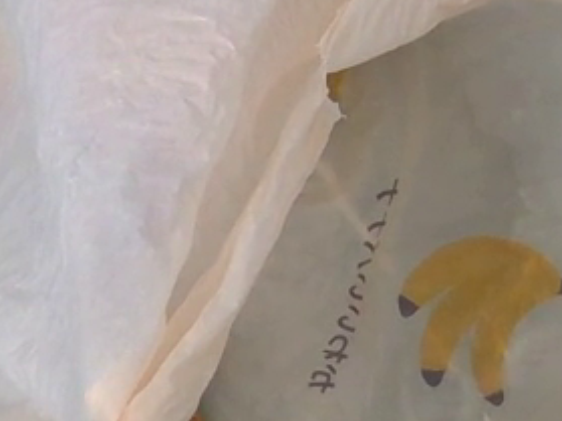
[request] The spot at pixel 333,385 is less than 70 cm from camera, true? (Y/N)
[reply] Y.
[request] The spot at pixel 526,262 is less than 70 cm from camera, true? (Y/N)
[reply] Y.
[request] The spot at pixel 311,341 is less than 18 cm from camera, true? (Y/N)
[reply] N.
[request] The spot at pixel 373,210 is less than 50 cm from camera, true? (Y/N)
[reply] Y.
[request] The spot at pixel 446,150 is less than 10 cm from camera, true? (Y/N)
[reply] N.
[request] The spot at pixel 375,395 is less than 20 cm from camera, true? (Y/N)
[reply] N.
